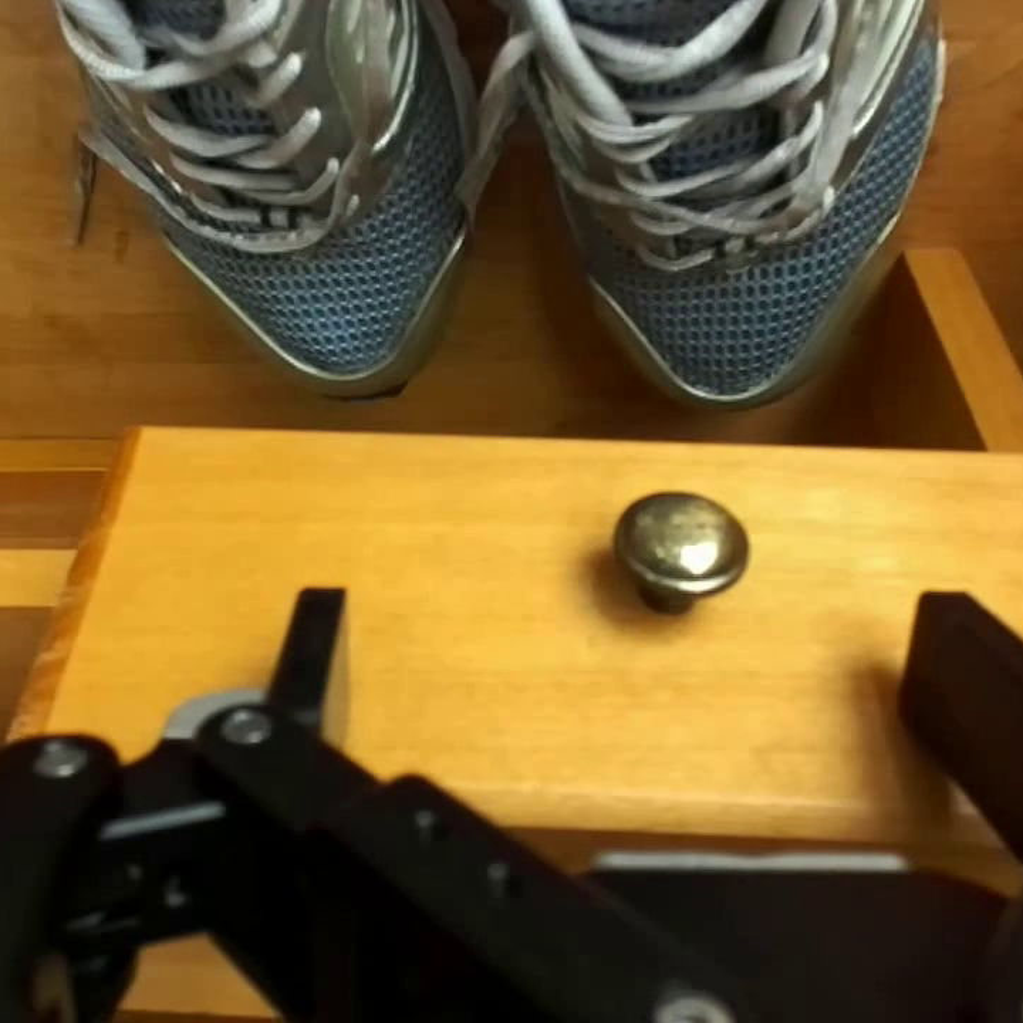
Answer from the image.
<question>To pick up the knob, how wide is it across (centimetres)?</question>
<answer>1.9 centimeters</answer>
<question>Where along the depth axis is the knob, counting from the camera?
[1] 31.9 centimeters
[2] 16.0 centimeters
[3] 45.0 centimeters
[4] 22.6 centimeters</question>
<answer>[2] 16.0 centimeters</answer>
